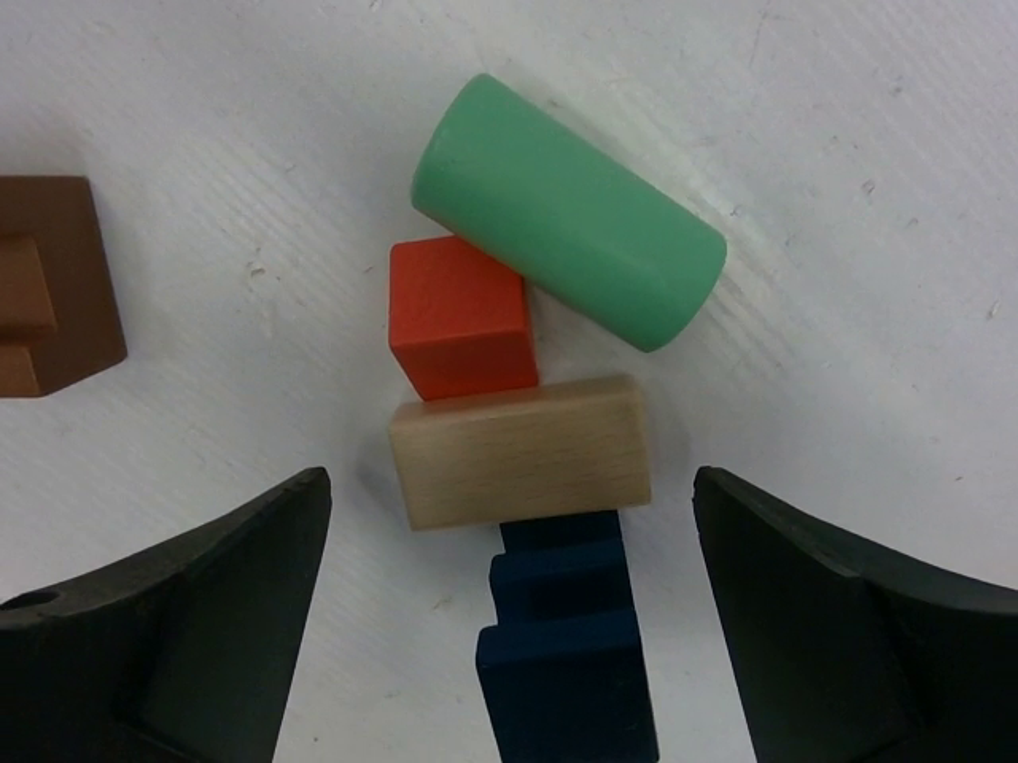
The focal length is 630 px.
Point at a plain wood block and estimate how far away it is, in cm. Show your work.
Position in the image: (560, 449)
Edges: (398, 471), (645, 438)
Apparent size = √((645 - 398)² + (471 - 438)²) = 249 px
Actual size ≈ 5.8 cm
Distance from the camera = focal length × actual size / apparent size = 630 × 5.8 / 249 = 14.7 cm
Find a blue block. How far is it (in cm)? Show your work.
Position in the image: (563, 682)
Edges: (487, 703), (645, 685)
Apparent size = √((645 - 487)² + (703 - 685)²) = 159 px
Actual size ≈ 2.9 cm
Distance from the camera = focal length × actual size / apparent size = 630 × 2.9 / 159 = 11.5 cm
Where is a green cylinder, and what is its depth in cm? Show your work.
Position in the image: (506, 175)
Edges: (436, 130), (699, 306)
Apparent size = √((699 - 436)² + (306 - 130)²) = 316 px
Actual size ≈ 5.7 cm
Distance from the camera = focal length × actual size / apparent size = 630 × 5.7 / 316 = 11.4 cm
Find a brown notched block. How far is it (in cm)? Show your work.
Position in the image: (61, 334)
Edges: (63, 177), (63, 387)
Apparent size = 387 - 177 = 210 px
Actual size ≈ 4.5 cm
Distance from the camera = focal length × actual size / apparent size = 630 × 4.5 / 210 = 13.5 cm
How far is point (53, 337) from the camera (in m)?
0.132
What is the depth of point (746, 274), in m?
0.140
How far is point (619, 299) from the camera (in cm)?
12.0
